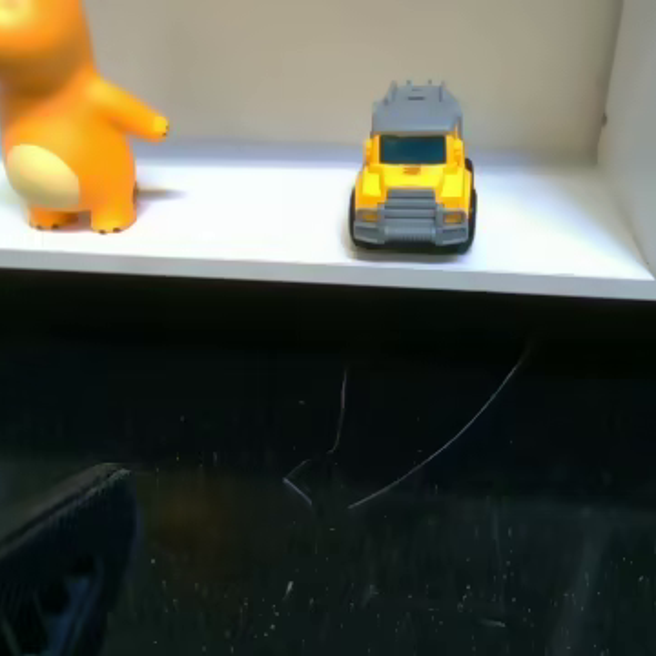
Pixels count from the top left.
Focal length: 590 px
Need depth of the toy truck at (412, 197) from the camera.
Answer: The toy truck at (412, 197) sits about 27.4 cm away.
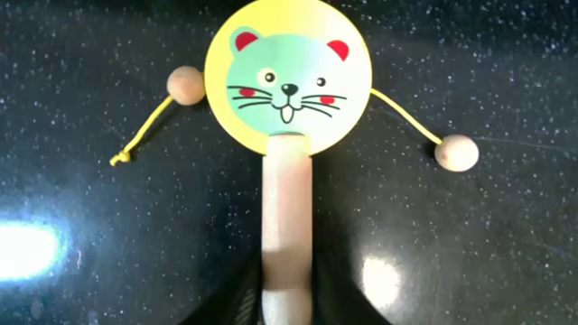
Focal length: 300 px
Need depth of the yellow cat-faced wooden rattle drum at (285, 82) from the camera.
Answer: The yellow cat-faced wooden rattle drum at (285, 82) sits about 8.7 cm away.
